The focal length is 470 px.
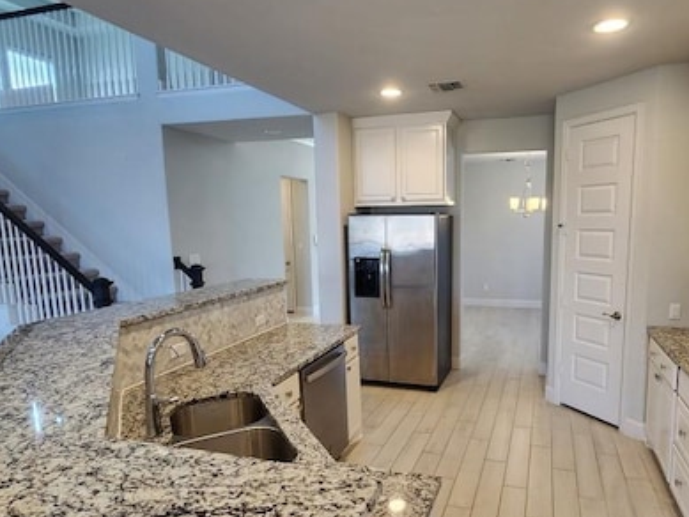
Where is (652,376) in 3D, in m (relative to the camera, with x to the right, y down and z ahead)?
(2.05, 0.78, 2.83)

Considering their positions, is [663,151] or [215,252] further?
[215,252]

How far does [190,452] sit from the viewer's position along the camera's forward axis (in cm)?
89

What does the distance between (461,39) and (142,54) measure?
3879 mm

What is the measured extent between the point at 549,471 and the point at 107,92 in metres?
5.65

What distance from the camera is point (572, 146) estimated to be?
356 cm

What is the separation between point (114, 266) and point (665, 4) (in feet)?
18.2

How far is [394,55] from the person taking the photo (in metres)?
2.93

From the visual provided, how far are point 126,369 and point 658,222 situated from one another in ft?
10.5

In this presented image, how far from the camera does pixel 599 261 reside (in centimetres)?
335

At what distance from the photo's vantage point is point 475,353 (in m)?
5.58

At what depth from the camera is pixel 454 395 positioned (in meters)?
4.22

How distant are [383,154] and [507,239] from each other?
4.56 meters

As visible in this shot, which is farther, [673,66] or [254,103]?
[254,103]

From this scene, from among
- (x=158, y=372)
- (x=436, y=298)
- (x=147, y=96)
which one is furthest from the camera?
(x=147, y=96)

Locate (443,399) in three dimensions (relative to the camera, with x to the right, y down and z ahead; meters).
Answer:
(0.93, 1.29, 4.15)

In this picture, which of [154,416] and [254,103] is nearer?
[154,416]

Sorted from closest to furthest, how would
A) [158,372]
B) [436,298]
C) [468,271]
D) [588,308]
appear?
1. [158,372]
2. [588,308]
3. [436,298]
4. [468,271]

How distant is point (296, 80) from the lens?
349 centimetres

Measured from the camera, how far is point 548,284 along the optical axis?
14.6 ft

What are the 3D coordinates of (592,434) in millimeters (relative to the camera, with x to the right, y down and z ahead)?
(1853, 1315, 3210)

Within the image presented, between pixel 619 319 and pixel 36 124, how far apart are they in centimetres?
632

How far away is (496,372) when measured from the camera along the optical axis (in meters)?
4.81
